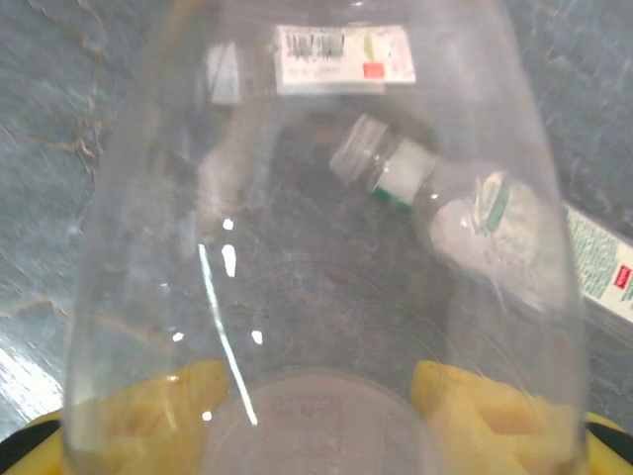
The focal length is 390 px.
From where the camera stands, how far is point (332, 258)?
0.249m

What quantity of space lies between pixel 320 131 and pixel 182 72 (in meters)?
0.099

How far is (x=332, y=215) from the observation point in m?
0.254

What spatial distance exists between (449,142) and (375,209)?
0.074m

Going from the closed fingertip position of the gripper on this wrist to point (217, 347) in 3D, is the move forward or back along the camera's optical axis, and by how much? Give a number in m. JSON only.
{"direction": "forward", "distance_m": 0.135}

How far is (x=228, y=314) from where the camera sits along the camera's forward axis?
233 millimetres

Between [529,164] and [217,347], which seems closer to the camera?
[217,347]

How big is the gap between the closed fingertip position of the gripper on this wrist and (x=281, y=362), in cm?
14.8

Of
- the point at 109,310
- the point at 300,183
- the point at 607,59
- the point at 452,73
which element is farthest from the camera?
the point at 607,59

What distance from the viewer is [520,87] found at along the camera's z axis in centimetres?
29.7

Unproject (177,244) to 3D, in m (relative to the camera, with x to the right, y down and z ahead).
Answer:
(-0.087, 0.006, 0.236)

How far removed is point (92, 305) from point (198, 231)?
7.3cm

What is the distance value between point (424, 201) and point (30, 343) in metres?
0.253

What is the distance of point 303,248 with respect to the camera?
0.248m

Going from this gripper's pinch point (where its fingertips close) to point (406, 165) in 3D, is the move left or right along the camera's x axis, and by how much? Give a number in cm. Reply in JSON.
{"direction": "right", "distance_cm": 4.9}

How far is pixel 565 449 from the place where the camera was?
0.189 ft

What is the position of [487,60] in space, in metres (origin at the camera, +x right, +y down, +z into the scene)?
(0.128, -0.133, 0.295)

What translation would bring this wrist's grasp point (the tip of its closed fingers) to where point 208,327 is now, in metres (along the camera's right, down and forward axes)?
(-0.067, 0.020, 0.137)

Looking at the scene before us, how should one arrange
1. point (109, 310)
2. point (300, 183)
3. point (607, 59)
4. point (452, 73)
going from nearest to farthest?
point (109, 310) < point (300, 183) < point (452, 73) < point (607, 59)

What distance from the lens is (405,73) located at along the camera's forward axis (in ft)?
0.736

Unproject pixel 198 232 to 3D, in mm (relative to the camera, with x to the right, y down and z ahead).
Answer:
(-76, -1, 239)

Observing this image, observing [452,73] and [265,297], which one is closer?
[265,297]

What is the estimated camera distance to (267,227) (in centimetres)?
24.6

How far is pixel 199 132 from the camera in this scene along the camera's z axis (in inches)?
9.84

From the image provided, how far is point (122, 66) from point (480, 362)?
0.304m

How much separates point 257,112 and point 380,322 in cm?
15.9
